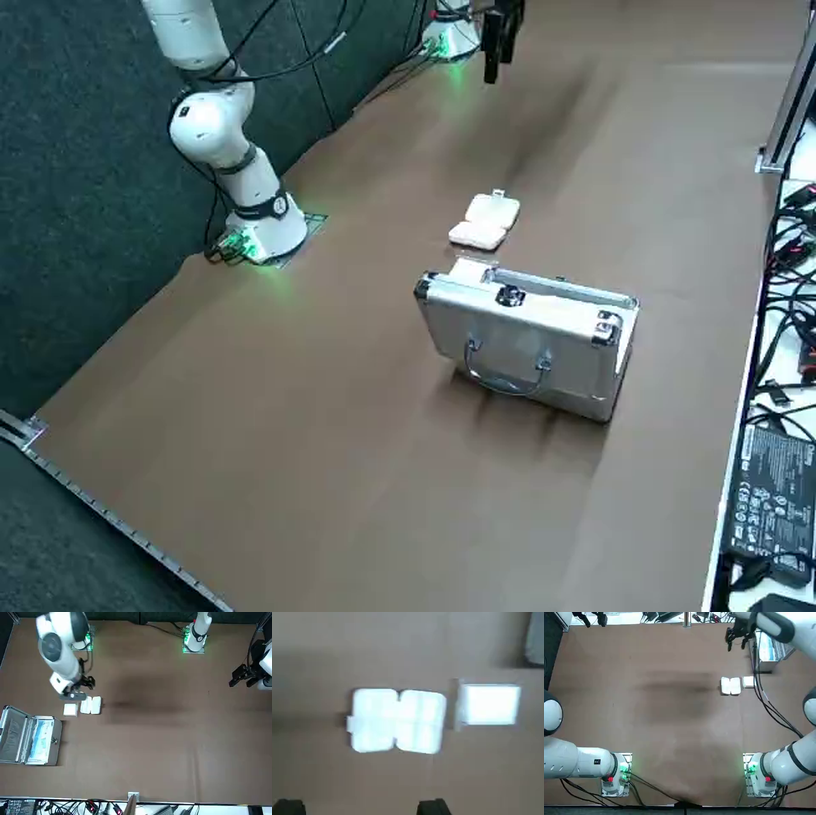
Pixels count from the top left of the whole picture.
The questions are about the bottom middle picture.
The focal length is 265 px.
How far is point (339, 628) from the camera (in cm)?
41.4
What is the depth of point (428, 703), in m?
0.451
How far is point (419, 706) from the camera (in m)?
0.453
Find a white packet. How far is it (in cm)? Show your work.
Position in the image: (397, 721)
Edge pixels: (345, 719), (444, 722)
Size in the image = √((444 - 345)² + (722 - 719)²) = 99 px
Real size ≈ 17.0 cm
Distance from the camera = focal length · real size / size in the image = 265 · 17.0 / 99 = 45.5 cm
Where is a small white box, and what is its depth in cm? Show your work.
Position in the image: (491, 704)
Edge pixels: (461, 704), (518, 704)
Size in the image = 518 - 461 = 57 px
Real size ≈ 10.0 cm
Distance from the camera = focal length · real size / size in the image = 265 · 10.0 / 57 = 46.5 cm
